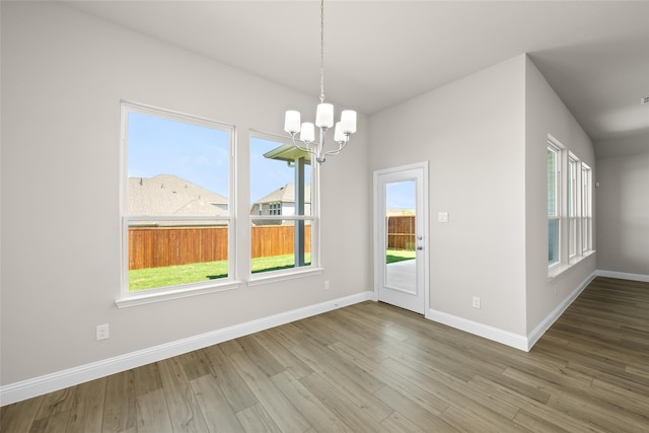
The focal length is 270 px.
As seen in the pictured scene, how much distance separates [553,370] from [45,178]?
4.47 metres

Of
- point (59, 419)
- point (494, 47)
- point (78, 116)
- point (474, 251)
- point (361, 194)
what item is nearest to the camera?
point (59, 419)

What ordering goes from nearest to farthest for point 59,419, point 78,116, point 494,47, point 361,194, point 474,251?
point 59,419 → point 78,116 → point 494,47 → point 474,251 → point 361,194

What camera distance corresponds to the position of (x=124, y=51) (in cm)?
240

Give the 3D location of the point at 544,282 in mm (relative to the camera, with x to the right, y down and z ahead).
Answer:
(2568, 771, 3127)

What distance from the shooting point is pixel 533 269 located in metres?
2.87

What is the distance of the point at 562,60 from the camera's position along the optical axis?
113 inches

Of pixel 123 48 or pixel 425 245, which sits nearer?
pixel 123 48

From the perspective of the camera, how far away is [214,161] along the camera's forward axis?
9.79ft

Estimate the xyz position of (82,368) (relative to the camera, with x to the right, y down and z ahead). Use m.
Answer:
(-1.97, 1.24, 2.18)

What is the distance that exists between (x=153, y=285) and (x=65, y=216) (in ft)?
3.01

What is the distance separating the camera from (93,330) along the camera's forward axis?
223 centimetres

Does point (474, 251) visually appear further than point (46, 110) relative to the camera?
Yes

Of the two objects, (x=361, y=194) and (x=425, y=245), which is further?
(x=361, y=194)

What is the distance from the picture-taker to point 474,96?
312 cm

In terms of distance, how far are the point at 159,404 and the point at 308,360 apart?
1202 millimetres

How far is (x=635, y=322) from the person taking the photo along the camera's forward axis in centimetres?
339

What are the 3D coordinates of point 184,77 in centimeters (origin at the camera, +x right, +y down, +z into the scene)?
(-143, -141, 271)

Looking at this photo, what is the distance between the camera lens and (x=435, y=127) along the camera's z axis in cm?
351

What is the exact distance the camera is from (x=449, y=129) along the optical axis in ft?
11.0

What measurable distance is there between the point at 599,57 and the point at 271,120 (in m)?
3.64

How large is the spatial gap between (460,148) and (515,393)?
250 centimetres

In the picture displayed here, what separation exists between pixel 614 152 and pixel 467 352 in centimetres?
656
